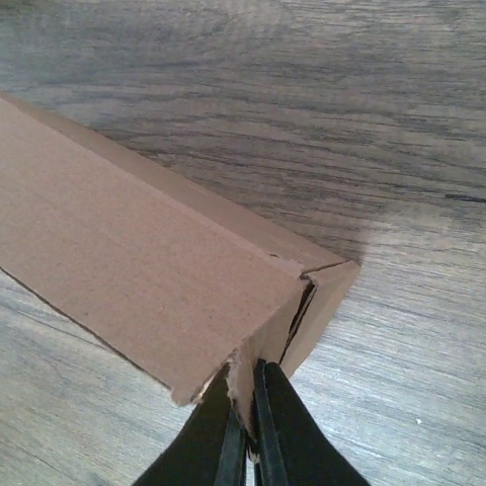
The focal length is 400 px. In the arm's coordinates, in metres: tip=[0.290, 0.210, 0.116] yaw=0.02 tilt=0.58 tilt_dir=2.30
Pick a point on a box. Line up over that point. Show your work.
Box: pixel (194, 286)
Spot straight below the gripper: (332, 314)
Offset right in the picture ≈ -0.010 m
Offset up in the picture ≈ 0.024 m
Picture right, in the arm's axes = (cos(yaw), sin(yaw)) = (cos(0.02), sin(0.02)) = (1.000, 0.020)
Picture up, in the arm's axes = (-sin(yaw), cos(yaw)) = (-0.020, 1.000)
Move = offset right × picture right + offset up × picture up = -0.010 × (1.000, 0.020) + 0.024 × (-0.020, 1.000) = (-0.010, 0.024) m
Goal = tip + move = (0.290, 0.210) + (-0.010, 0.024) = (0.280, 0.234) m
Length of the move = √((-0.010)² + 0.024²) = 0.026 m
Lined up before moving (within 0.02 m)? 0.026 ≥ 0.02, so no
